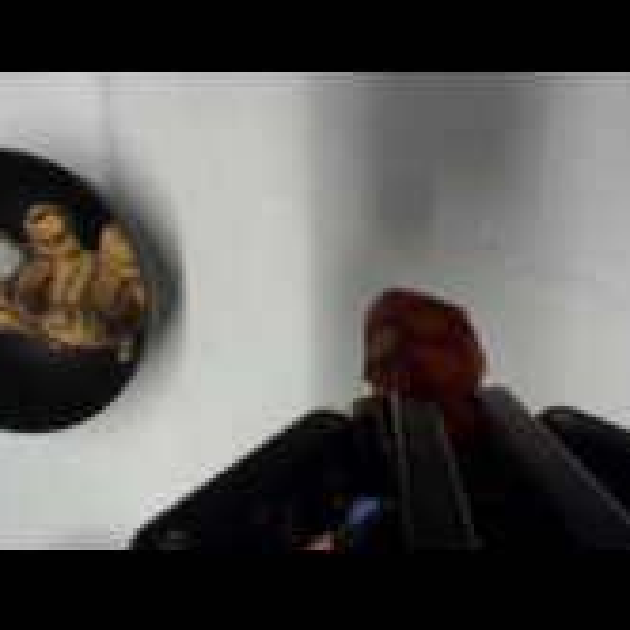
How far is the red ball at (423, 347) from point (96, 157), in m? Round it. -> 0.29
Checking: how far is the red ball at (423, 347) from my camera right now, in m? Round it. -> 0.13
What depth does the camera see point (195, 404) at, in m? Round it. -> 0.35
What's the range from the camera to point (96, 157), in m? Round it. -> 0.32
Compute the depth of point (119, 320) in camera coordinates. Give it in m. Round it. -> 0.30
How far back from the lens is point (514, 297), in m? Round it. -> 0.31
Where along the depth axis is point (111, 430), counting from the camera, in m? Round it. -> 0.36
